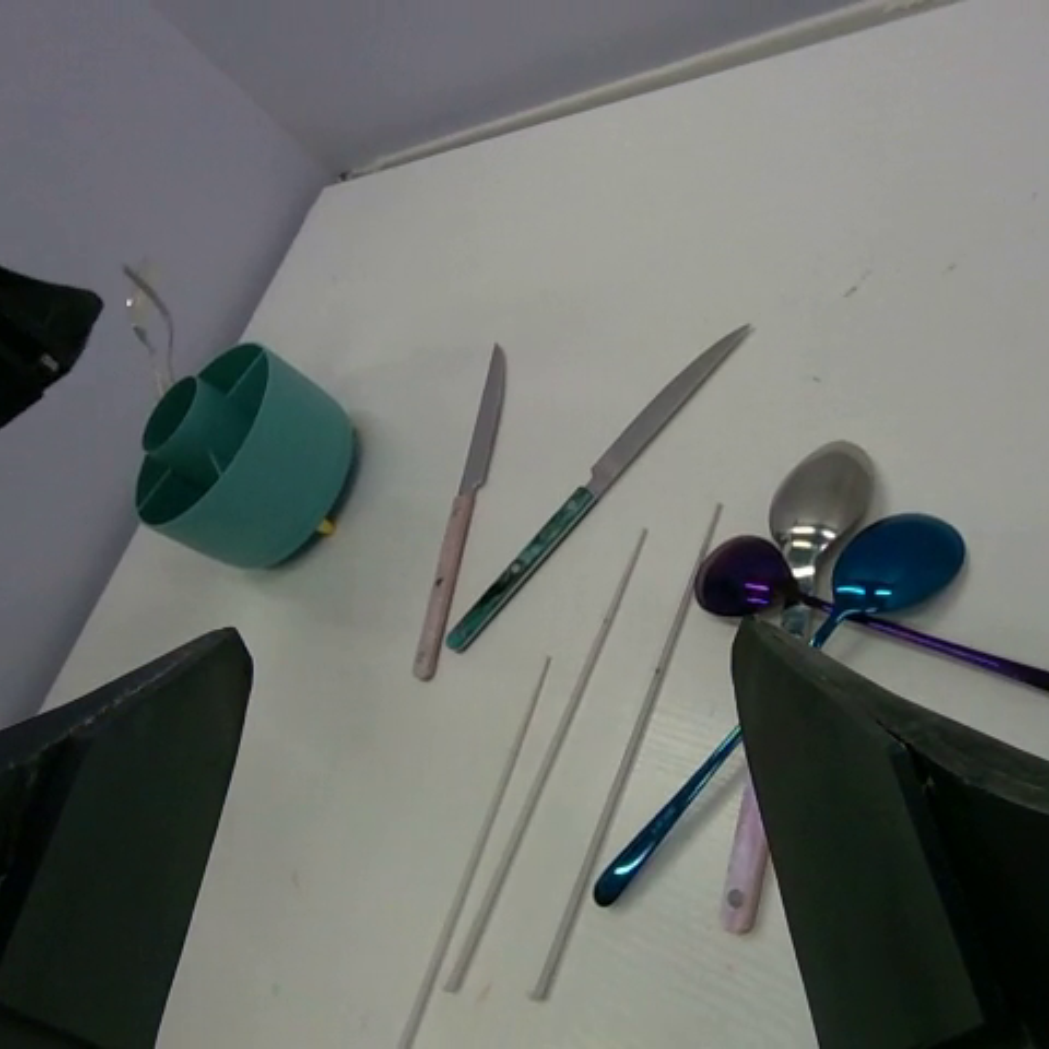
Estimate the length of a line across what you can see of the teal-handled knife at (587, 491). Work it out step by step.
Actual size ≈ 22.5 cm
Edges: (449, 646), (731, 332)
Size in pixels = √((731 − 449)² + (646 − 332)²) = 422 px
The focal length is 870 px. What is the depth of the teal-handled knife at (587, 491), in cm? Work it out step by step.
Distance from the camera = focal length × actual size ÷ size in pixels = 870 × 22.5 ÷ 422 = 46.4 cm
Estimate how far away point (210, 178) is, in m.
0.843
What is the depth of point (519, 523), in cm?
48.8
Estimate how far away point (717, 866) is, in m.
0.330
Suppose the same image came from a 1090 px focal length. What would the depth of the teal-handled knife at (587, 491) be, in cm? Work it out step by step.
Distance from the camera = focal length × actual size ÷ size in pixels = 1090 × 22.5 ÷ 422 = 58.1 cm
